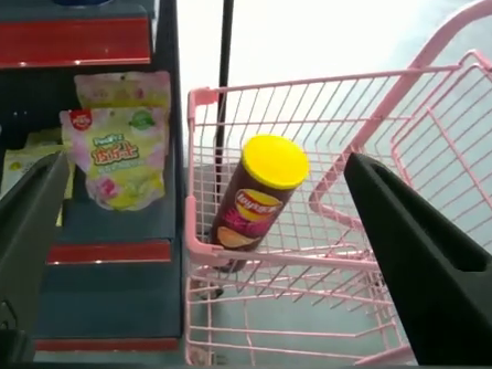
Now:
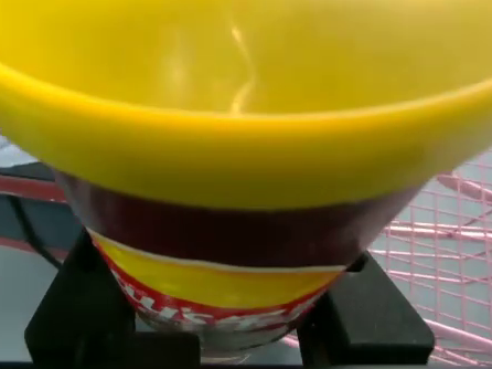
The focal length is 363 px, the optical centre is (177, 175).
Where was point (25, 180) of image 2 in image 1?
out of view
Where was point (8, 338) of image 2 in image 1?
out of view
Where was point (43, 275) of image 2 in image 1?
out of view
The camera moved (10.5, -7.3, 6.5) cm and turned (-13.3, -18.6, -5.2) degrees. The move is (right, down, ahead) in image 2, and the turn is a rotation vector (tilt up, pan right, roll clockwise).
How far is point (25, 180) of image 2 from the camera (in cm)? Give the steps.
Same point in image 1: out of view, so can't triangulate
Depth ≈ 69.3 cm
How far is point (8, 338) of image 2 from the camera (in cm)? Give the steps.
Same point in image 1: out of view, so can't triangulate
Depth ≈ 104.2 cm
